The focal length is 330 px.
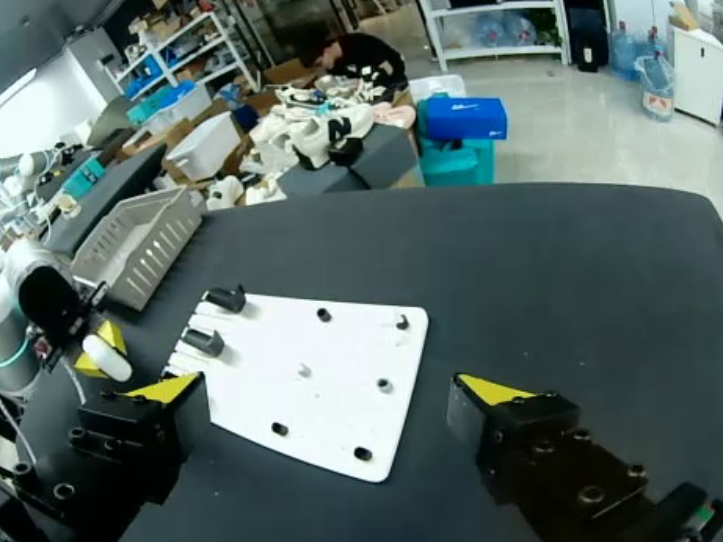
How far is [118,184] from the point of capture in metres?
1.182

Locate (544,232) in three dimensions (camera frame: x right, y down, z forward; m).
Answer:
(0.196, -0.038, 0.312)

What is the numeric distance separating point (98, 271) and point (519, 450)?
2.890ft

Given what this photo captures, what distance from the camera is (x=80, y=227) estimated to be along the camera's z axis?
1.039m

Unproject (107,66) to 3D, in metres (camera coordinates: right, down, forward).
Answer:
(-3.732, -3.072, 3.128)

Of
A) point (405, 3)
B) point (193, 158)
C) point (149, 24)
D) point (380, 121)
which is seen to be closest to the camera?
point (380, 121)

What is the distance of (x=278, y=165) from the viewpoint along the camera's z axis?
0.994m

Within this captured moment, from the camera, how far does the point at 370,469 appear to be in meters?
0.223

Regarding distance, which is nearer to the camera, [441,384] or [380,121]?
[441,384]

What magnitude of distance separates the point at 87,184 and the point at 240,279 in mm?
2019

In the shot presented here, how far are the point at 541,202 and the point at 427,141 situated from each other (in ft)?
3.374

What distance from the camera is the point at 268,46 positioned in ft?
9.519

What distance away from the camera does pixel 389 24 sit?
12.329ft

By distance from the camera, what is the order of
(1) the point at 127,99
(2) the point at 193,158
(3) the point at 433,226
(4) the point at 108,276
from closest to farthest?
(3) the point at 433,226 < (4) the point at 108,276 < (2) the point at 193,158 < (1) the point at 127,99

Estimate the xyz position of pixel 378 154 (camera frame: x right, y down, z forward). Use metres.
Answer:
(0.045, -0.284, 0.771)

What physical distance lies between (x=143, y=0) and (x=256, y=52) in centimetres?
217.6

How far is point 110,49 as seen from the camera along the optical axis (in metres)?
3.133

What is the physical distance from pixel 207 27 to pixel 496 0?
9.618 feet

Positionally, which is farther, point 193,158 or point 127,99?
point 127,99

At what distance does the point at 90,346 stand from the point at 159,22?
4.225 metres

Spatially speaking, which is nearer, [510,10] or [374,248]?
[374,248]

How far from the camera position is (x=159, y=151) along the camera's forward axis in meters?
1.292

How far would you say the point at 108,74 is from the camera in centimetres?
322.1
